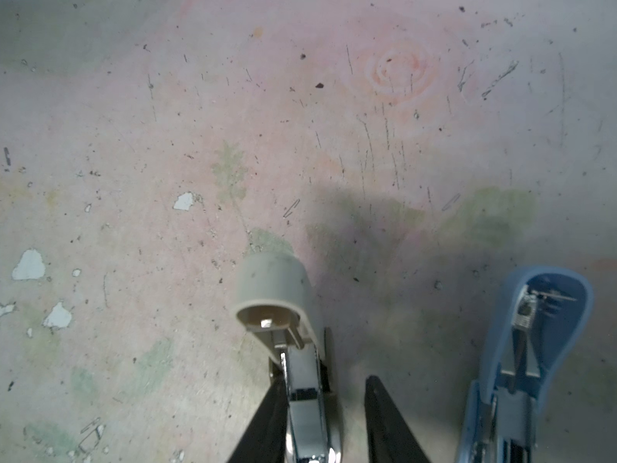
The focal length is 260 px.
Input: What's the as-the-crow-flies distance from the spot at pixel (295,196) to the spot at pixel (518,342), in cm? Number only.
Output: 12.3
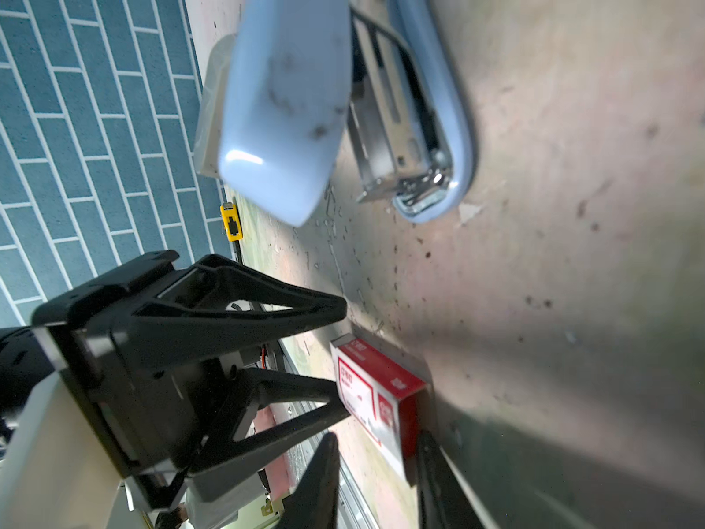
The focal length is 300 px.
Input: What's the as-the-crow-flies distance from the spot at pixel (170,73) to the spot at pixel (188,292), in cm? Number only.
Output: 62.9
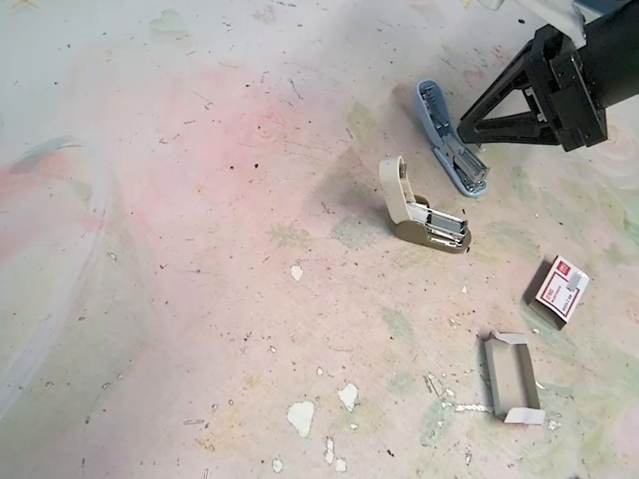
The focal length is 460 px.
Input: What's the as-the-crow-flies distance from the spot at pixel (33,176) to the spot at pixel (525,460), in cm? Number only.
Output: 41.3
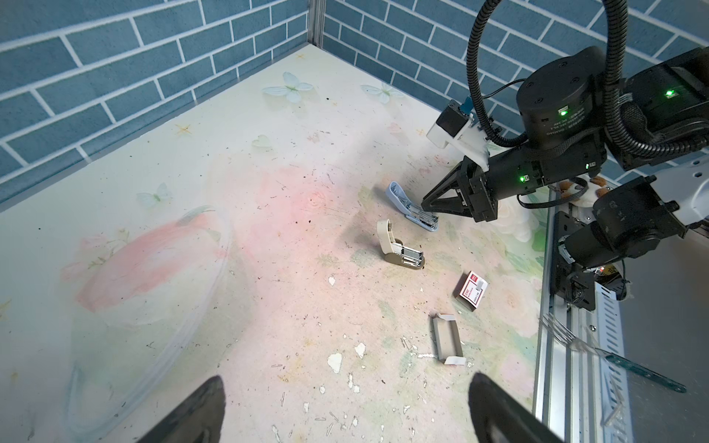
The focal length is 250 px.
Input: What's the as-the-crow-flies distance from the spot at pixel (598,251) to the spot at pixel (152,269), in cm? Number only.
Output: 66.1
